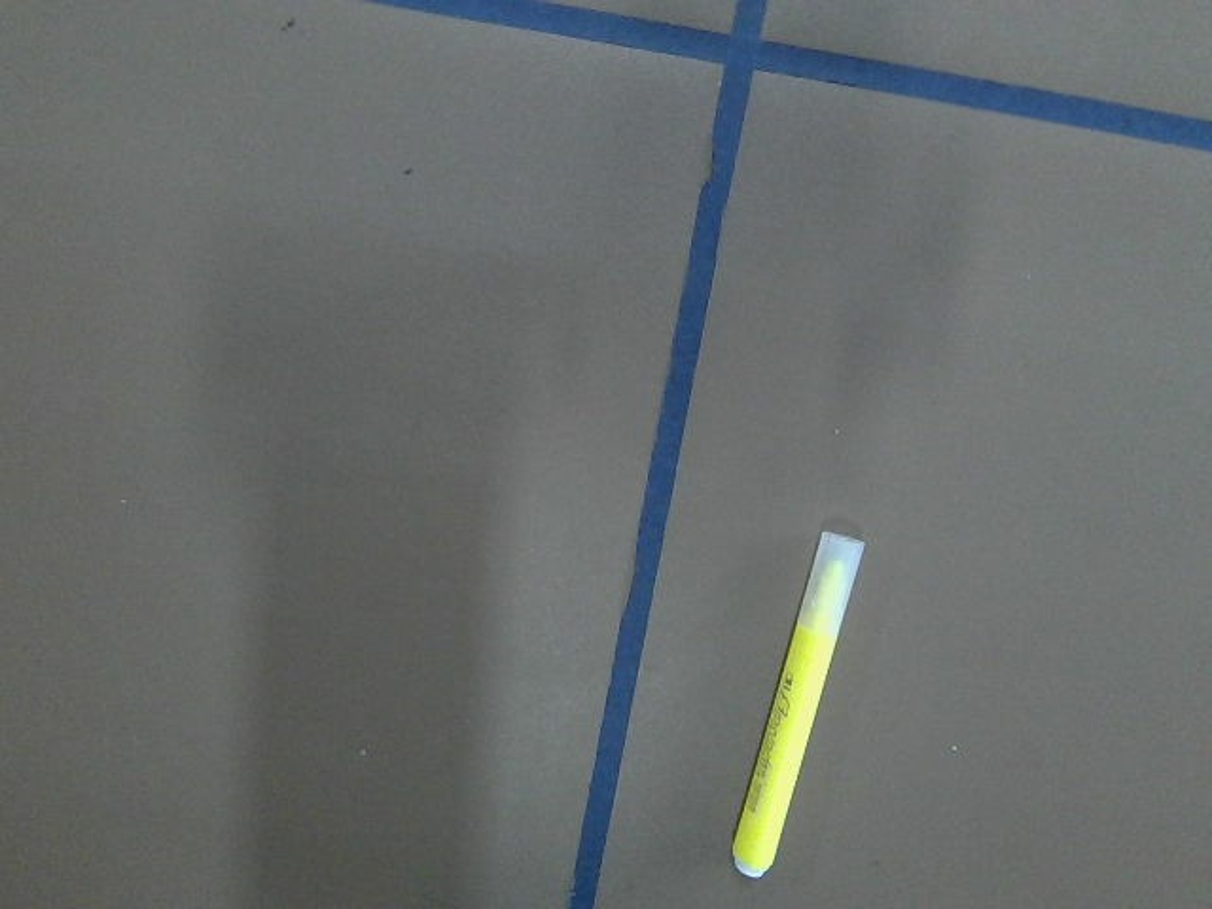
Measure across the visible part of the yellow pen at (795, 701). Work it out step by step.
Physical span ≈ 13.4 cm
Endpoints: (746, 873), (843, 537)
Span in the image = √((843 - 746)² + (873 - 537)²) = 350 px
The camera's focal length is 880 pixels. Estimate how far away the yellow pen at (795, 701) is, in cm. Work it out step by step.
Depth = focal length · physical span / span in the image = 880 · 13.4 / 350 = 33.7 cm
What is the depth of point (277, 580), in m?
0.330
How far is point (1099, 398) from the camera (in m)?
0.315
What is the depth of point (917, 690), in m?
0.329
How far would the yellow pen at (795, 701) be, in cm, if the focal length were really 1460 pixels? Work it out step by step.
Depth = focal length · physical span / span in the image = 1460 · 13.4 / 350 = 55.9 cm
